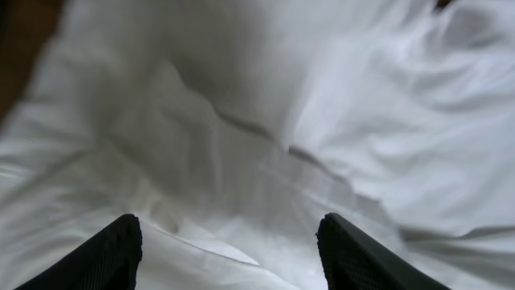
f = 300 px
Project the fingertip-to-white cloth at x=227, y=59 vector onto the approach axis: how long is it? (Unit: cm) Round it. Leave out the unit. 9
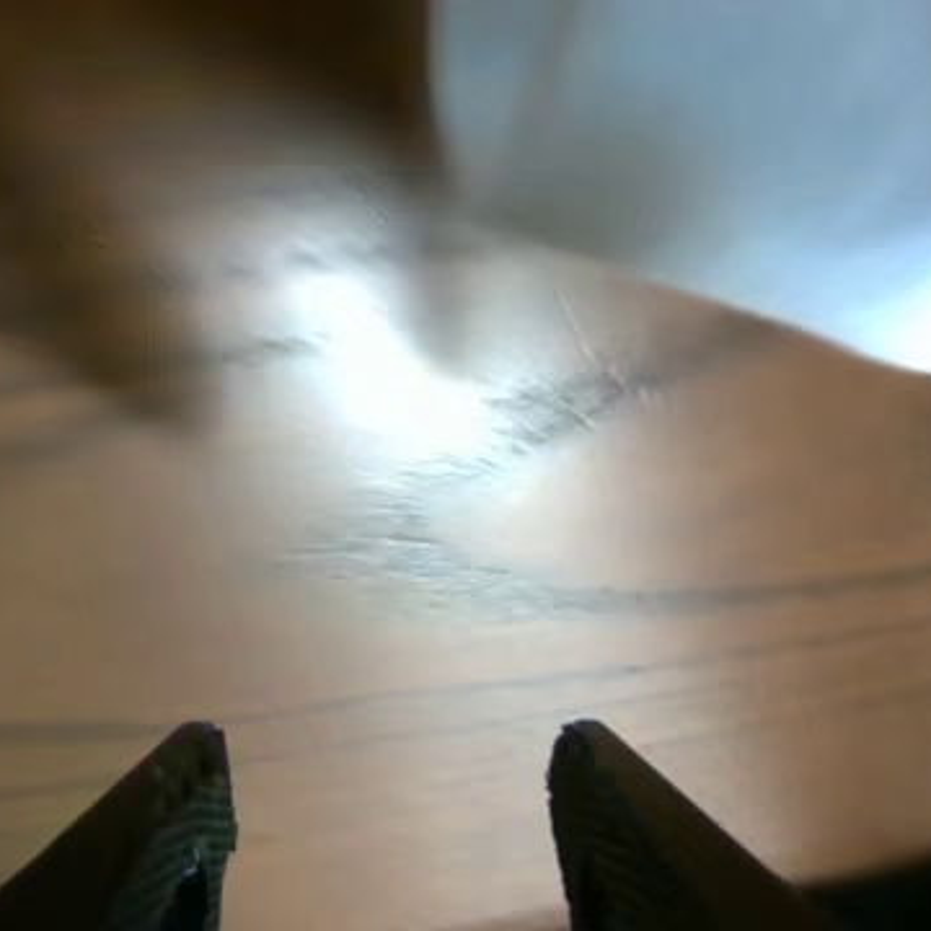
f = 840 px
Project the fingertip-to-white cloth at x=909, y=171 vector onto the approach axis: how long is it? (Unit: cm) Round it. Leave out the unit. 4
